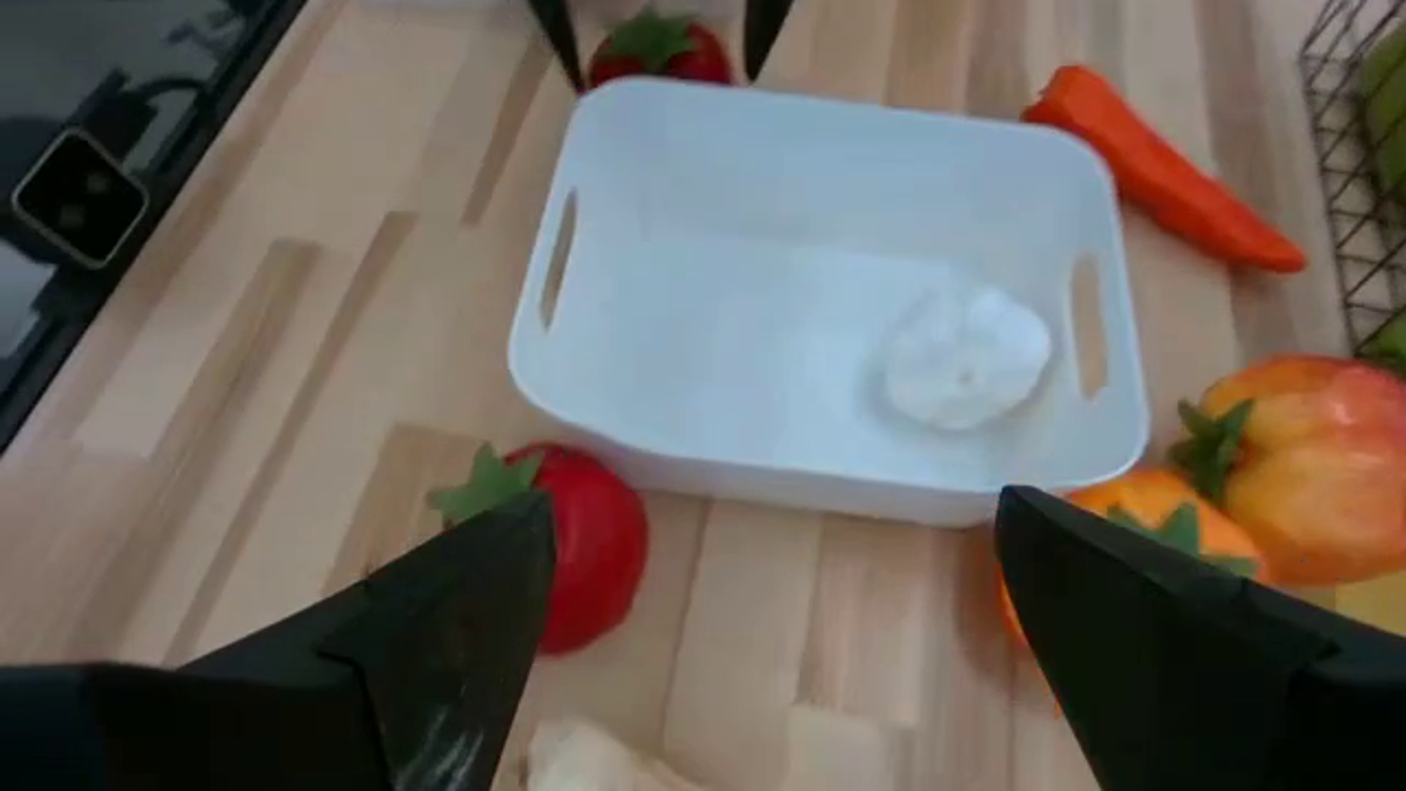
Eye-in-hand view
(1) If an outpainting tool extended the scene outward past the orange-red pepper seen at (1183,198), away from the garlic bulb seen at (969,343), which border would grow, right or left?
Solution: right
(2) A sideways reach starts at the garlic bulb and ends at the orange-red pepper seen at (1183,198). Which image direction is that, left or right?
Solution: right
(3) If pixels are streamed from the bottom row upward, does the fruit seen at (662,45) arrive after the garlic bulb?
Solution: yes
